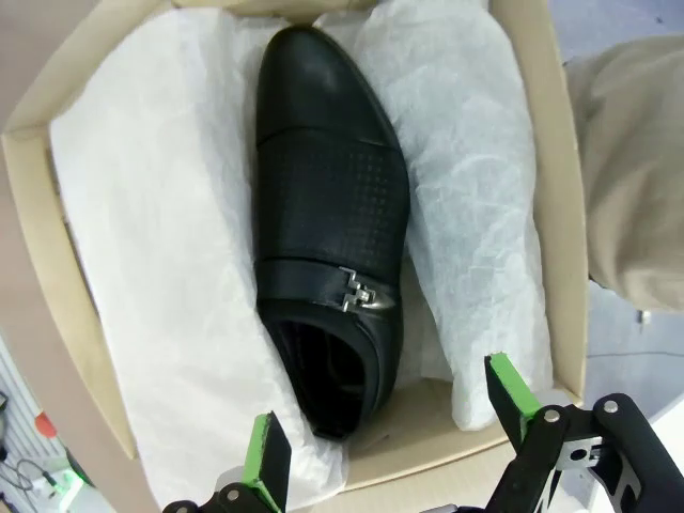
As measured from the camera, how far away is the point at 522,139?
8.77 inches

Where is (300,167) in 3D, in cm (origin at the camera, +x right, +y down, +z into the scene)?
(-2.4, -5.2, 20.5)

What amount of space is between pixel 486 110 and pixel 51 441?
29.83 inches

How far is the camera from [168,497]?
0.840 ft

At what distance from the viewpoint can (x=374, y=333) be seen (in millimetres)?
223

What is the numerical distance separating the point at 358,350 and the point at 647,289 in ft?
1.128

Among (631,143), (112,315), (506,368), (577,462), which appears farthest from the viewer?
(631,143)

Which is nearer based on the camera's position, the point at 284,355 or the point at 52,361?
the point at 284,355

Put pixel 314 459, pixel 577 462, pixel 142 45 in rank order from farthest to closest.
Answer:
pixel 314 459 → pixel 142 45 → pixel 577 462

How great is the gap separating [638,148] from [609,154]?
0.043 metres

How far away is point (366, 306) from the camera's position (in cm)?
21.8

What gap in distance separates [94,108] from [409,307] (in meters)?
0.285

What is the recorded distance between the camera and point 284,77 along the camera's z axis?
0.650 feet

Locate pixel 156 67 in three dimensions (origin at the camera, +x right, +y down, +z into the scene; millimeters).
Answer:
(-106, -109, 181)

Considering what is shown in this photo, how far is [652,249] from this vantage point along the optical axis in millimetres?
304

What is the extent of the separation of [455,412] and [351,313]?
0.381 feet

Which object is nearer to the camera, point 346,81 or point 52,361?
point 346,81

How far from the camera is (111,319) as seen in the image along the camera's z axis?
0.268 meters

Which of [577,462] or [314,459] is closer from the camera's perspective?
[577,462]

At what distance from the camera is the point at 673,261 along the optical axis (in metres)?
0.277

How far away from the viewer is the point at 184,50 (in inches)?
6.68

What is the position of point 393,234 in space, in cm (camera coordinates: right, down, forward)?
(2.9, -1.7, 22.7)

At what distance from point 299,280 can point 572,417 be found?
0.150 meters
